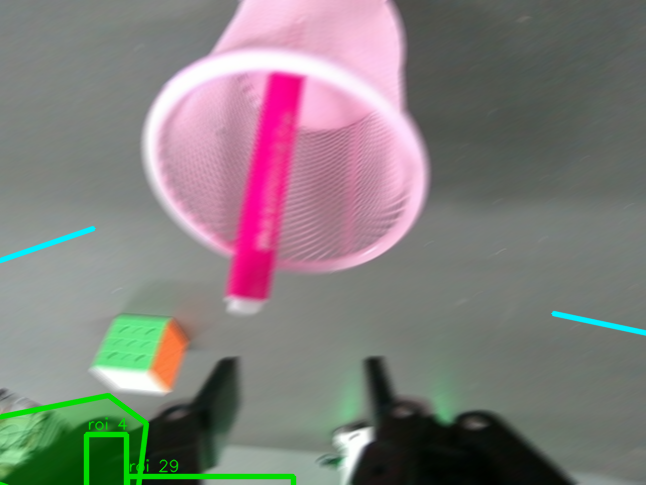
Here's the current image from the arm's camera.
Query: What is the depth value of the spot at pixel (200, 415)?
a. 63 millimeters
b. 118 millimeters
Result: b
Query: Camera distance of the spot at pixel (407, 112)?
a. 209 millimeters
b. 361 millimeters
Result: a
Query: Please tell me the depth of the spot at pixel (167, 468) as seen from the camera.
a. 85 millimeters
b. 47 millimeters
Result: a
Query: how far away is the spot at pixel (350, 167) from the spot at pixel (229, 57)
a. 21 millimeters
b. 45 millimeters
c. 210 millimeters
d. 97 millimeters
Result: d
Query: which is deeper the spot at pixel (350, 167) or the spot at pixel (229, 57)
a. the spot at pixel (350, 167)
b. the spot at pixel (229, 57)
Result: a
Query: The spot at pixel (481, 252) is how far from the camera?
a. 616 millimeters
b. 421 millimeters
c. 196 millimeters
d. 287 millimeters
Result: d
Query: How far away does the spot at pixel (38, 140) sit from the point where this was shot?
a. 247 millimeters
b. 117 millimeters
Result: a
